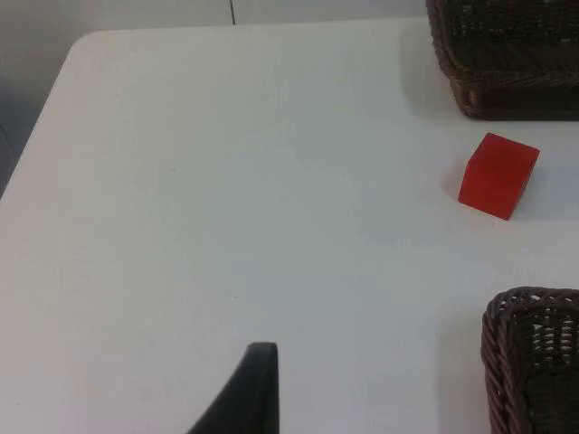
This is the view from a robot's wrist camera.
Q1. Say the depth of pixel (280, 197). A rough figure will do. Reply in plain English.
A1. Somewhere near 54 centimetres.

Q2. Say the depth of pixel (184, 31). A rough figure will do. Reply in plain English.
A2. 75 centimetres or so.

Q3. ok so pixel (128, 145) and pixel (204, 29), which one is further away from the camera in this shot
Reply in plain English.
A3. Pixel (204, 29) sits farther back.

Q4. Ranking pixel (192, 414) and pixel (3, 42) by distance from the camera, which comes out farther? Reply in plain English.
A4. Pixel (3, 42) is more distant.

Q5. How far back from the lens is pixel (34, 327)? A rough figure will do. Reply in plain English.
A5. Depth: 46 centimetres.

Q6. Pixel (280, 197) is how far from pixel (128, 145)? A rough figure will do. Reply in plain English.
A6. My estimate is 19 centimetres.

